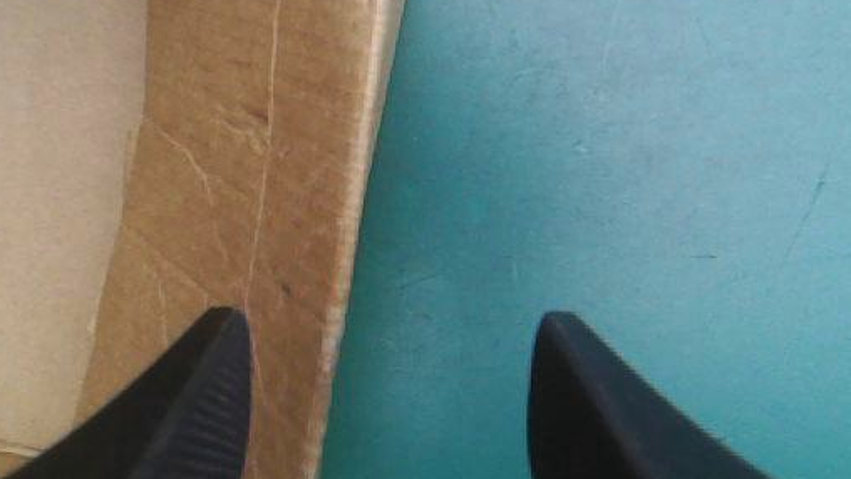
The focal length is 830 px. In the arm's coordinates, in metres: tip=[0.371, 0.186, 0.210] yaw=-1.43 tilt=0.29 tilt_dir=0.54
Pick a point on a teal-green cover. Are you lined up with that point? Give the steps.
Teal-green cover: at (650, 41)
Spot straight below the gripper: (432, 217)
Gap right in the picture ≈ 0.061 m
Gap up in the picture ≈ 0.055 m
Picture right, in the arm's axes = (cos(yaw), sin(yaw)) = (cos(-1.43), sin(-1.43)) = (0.140, -0.990)
Picture up, in the arm's axes = (-sin(yaw), cos(yaw)) = (0.990, 0.140)
Move = gap right · picture right + gap up · picture up = 0.061 · (0.140, -0.990) + 0.055 · (0.990, 0.140) = (0.063, -0.053) m
Target = tip + move = (0.371, 0.186) + (0.063, -0.053) = (0.434, 0.133) m
Length of the move = √(0.063² + (-0.053)²) = 0.082 m
Lined up (within 0.02 m)? 0.082 ≥ 0.02, so no
